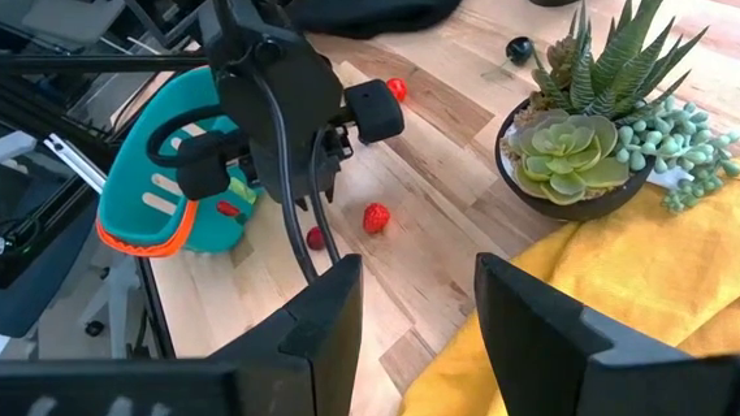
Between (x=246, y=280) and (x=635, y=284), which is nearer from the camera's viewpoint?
(x=635, y=284)

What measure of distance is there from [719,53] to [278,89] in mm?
333

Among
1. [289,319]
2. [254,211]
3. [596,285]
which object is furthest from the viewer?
[254,211]

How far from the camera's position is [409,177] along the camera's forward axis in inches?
15.90

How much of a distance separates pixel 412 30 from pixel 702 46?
11.28 inches

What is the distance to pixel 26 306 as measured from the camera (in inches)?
53.83

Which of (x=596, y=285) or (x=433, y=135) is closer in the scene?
(x=596, y=285)

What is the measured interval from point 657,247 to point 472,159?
0.534 feet

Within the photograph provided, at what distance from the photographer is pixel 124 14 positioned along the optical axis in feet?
3.040

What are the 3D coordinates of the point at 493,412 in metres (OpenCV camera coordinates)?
(0.074, 0.122, 0.250)

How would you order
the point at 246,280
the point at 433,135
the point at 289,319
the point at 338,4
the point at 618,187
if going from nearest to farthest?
the point at 289,319 → the point at 618,187 → the point at 433,135 → the point at 246,280 → the point at 338,4

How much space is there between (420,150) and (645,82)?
0.671ft

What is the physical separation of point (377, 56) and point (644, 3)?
1.021ft

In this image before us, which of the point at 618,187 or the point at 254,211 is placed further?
the point at 254,211

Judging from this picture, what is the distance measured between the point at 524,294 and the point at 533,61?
371 mm

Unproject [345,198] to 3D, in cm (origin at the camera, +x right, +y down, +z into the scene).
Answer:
(-2.5, -1.0, 43.1)

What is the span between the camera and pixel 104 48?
93.8cm

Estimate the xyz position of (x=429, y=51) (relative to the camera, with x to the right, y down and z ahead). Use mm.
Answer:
(67, -175, 464)

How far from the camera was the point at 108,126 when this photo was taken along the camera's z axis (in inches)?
30.78

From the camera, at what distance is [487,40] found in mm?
430

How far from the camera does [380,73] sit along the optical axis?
19.22 inches

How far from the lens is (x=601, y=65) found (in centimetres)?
24.6

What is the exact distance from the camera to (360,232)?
0.403 meters
